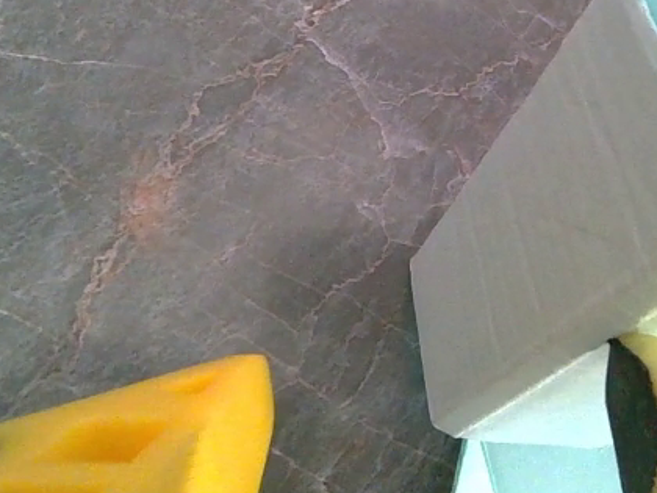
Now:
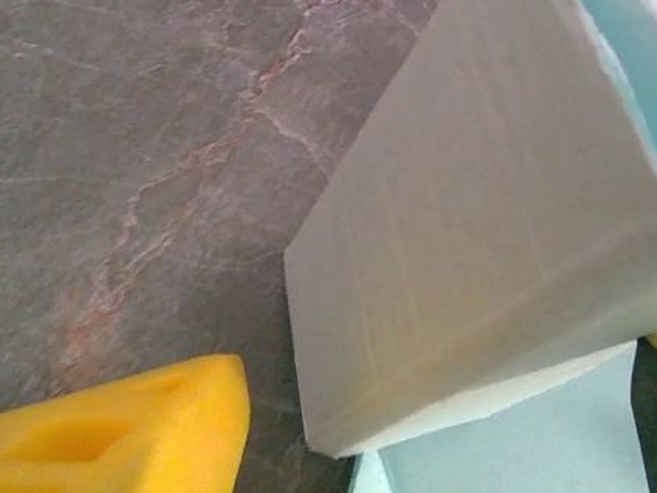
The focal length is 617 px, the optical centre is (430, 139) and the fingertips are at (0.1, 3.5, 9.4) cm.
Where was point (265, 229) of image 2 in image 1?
[304, 136]
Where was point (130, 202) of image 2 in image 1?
[195, 96]
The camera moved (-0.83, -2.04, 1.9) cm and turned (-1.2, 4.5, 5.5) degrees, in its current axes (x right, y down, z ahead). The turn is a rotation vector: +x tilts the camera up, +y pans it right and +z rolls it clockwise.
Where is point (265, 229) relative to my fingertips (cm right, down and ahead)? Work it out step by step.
Match in image 1: (304, 136)
Lens distortion: small
Corrected for the turn = (304, 136) rotated by (1.2, -4.5, -5.5) degrees = (252, 138)
Disparity in y = 138 − 229 = -91 px
Pixels from centre = 138 − 139 = -1 px
Depth = (focal length × move down − pixels from centre × move ahead) / disparity = (617 × (-2.04) − (-1) × 1.9) / (-91) = (-1258.68 − (-1.9)) / (-91) = -1256.78 / (-91) = 13.8 cm
Right of the camera = (x − centre x) × depth / focal length = (265 − 430) × 13.8 / 617 = -3.7 cm
Down from the camera = (y − centre y) × depth / focal length = (229 − 139) × 13.8 / 617 = 2.0 cm
From the fingertips = (right, down, depth) − fingertips = (-3.7, 2.0, 13.8) − (0.1, 3.5, 9.4) = (-3.8, -1.5, 4.4) cm
Would closing now pinch that exact spot? no
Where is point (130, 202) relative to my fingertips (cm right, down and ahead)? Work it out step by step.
Match in image 1: (195, 96)
Lens distortion: small
Corrected for the turn = (195, 96) rotated by (1.2, -4.5, -5.5) degrees = (134, 107)
Disparity in y = 107 − 202 = -95 px
Pixels from centre = 107 − 139 = -32 px
Depth = (focal length × move down − pixels from centre × move ahead) / disparity = (617 × (-2.04) − (-32) × 1.9) / (-95) = (-1258.68 − (-60.8)) / (-95) = -1197.88 / (-95) = 12.6 cm
Right of the camera = (x − centre x) × depth / focal length = (130 − 430) × 12.6 / 617 = -6.1 cm
Down from the camera = (y − centre y) × depth / focal length = (202 − 139) × 12.6 / 617 = 1.3 cm
From the fingertips = (right, down, depth) − fingertips = (-6.1, 1.3, 12.6) − (0.1, 3.5, 9.4) = (-6.2, -2.2, 3.2) cm
Would closing now pinch that exact spot? no
